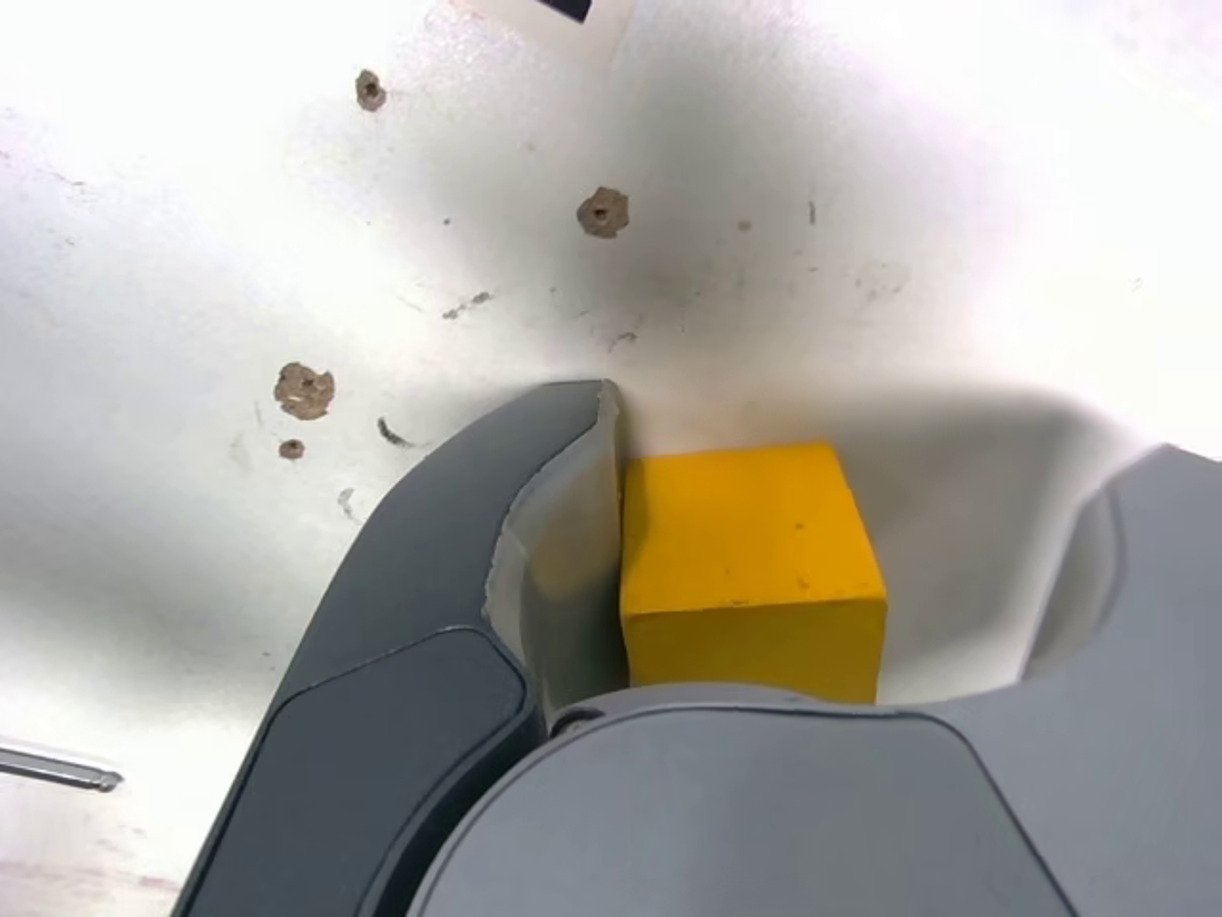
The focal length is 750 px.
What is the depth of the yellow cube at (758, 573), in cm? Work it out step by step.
Actual span ≈ 3.9 cm
Edges: (623, 573), (881, 573)
Span in the image = 881 - 623 = 258 px
Depth = focal length * actual span / span in the image = 750 * 3.9 / 258 = 11.3 cm
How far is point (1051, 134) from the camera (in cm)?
10.9
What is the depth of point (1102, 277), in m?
0.121
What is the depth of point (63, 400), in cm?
14.1
